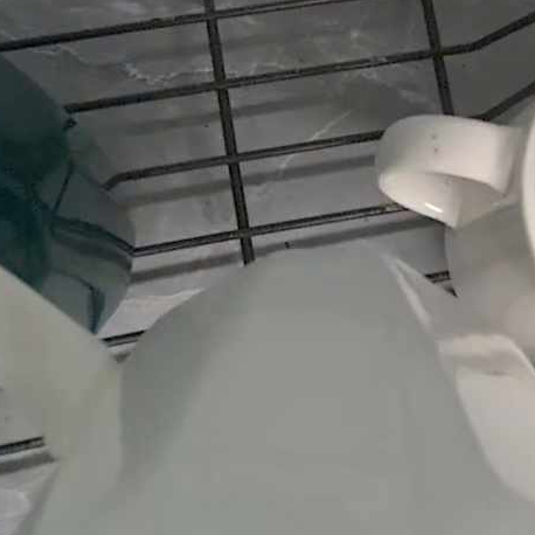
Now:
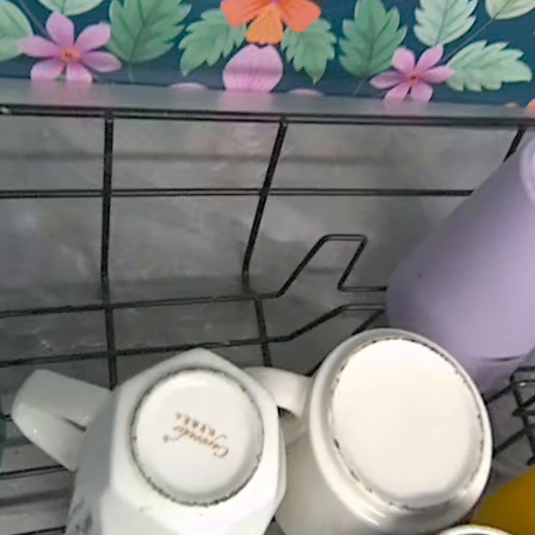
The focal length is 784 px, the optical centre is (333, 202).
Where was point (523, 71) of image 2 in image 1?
out of view
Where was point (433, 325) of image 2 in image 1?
out of view
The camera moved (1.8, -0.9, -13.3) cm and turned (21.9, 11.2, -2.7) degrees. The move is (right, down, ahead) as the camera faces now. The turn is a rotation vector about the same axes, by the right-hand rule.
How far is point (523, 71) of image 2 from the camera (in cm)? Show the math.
Match in image 1: out of view, so can't triangulate
Depth ~ 61.3 cm
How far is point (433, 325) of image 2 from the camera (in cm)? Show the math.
Match in image 1: out of view, so can't triangulate
Depth ~ 40.8 cm
